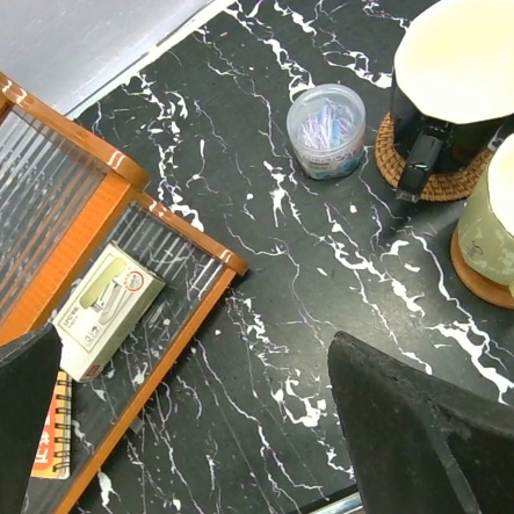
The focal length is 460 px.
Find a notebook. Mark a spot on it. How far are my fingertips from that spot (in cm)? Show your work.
Where the fingertips would meet: at (191, 339), depth ~ 14.9 cm
Notebook: at (51, 464), depth ~ 40.4 cm
Forward = object depth - fingertip depth = 40.4 - 14.9 = 25.5 cm
Right of the fingertips ~ -12.8 cm
Down from the fingertips ~ 14.5 cm
Straight-line distance = sqrt(forward**2 + right**2 + down**2) = sqrt(25.5**2 + (-12.8)**2 + 14.5**2) = 32.0 cm
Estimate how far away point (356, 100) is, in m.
0.344
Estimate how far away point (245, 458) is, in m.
0.368
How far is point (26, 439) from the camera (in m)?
0.121
